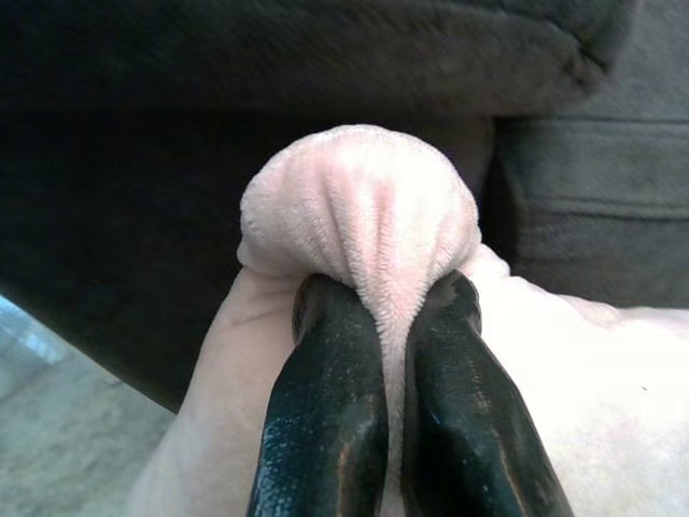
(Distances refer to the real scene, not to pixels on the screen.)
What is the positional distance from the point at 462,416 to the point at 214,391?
0.073 meters

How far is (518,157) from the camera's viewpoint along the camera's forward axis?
18.5cm

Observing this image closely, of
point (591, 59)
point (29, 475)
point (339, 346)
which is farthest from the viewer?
point (29, 475)

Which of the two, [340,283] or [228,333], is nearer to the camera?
[340,283]

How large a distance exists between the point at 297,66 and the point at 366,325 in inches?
2.08

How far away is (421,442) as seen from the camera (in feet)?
0.201

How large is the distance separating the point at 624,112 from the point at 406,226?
163mm

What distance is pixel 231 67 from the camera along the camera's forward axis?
0.281ft

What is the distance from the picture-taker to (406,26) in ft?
0.279

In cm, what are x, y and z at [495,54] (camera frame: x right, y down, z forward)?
(3.4, -4.6, 9.9)

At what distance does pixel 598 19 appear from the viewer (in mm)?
107

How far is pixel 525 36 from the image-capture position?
0.324 ft

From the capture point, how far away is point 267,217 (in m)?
0.084

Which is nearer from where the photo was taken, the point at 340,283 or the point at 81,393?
the point at 340,283

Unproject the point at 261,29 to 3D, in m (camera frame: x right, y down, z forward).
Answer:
(-0.016, -0.042, 0.081)

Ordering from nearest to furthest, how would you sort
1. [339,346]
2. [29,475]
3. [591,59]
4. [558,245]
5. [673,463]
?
[339,346]
[673,463]
[591,59]
[558,245]
[29,475]

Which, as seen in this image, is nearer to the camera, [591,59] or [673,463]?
[673,463]

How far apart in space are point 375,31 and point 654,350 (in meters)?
0.104

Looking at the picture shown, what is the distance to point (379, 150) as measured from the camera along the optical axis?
80 millimetres

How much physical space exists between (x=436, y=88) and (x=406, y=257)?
0.157 ft

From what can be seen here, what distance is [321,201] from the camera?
7.8 cm

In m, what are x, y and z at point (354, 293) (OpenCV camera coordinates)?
(0.001, 0.007, 0.075)

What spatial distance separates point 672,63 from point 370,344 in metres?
0.211
